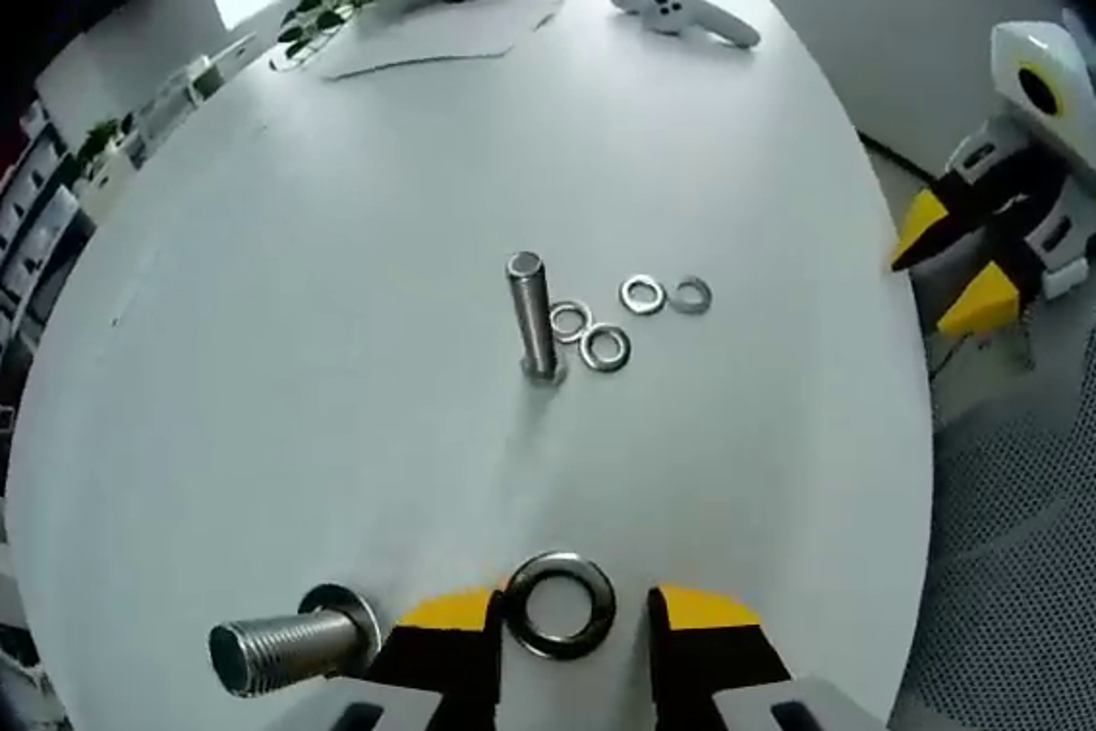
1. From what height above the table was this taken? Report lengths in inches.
5.5 inches
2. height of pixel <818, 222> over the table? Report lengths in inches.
0.0 inches
